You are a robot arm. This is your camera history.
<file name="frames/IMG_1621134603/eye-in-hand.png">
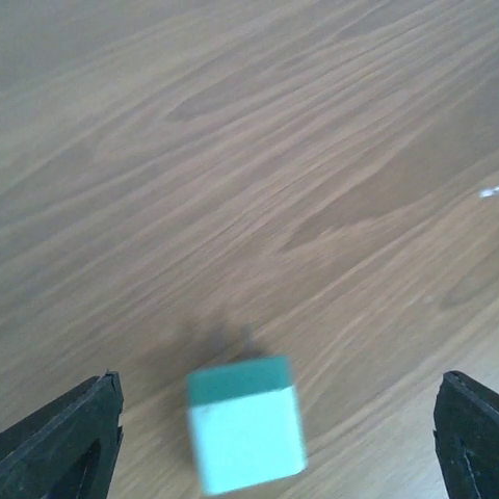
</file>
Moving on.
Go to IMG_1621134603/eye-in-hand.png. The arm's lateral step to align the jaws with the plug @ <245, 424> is 1.1 cm left.
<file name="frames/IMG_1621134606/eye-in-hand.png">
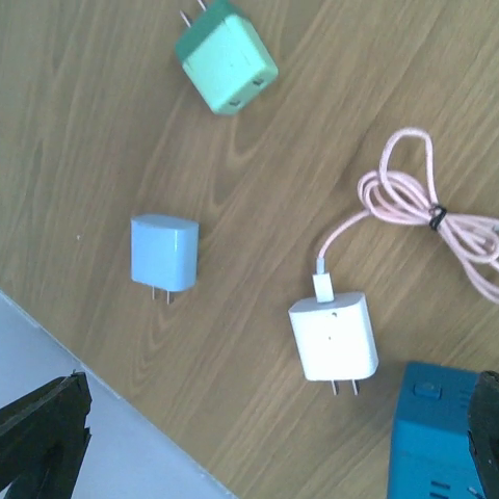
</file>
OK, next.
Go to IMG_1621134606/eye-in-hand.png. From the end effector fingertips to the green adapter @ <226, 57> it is 18.3 cm.
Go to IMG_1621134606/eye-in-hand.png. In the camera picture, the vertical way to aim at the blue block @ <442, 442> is down.
